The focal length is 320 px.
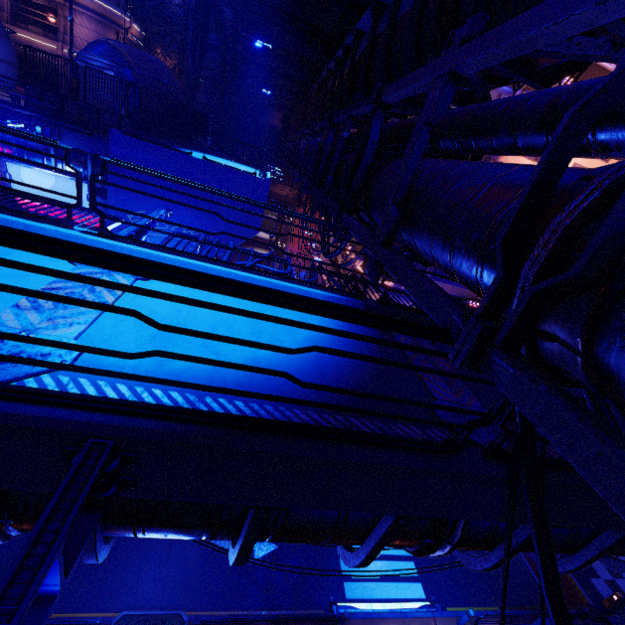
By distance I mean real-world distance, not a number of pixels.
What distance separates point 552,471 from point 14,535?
5.61 meters

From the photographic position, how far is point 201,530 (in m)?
3.40

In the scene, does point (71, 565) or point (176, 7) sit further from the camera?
point (176, 7)

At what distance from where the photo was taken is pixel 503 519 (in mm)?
3408

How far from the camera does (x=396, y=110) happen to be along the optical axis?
727 cm

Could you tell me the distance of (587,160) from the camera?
736 inches

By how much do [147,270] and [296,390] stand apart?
213 centimetres

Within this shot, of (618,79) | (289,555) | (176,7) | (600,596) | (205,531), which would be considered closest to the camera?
(618,79)

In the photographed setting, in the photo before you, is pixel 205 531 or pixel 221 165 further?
pixel 221 165

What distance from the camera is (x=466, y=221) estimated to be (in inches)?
120

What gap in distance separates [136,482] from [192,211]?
15.8m

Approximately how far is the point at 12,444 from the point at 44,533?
0.82m

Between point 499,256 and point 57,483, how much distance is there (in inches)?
143

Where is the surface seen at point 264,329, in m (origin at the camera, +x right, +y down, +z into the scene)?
(-0.68, 0.24, 4.53)

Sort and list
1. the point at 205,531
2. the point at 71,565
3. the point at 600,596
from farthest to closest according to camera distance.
the point at 600,596 → the point at 205,531 → the point at 71,565

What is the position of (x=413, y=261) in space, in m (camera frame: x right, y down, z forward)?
(1.90, -0.95, 5.95)

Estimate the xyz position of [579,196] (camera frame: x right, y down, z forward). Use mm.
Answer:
(1576, -685, 1870)

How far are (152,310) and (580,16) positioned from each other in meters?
4.68

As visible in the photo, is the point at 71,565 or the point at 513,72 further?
the point at 513,72

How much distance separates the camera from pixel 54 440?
2.22m

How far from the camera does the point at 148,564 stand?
39.7 ft

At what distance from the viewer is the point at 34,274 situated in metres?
4.03

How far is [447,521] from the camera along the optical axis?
3.87 metres
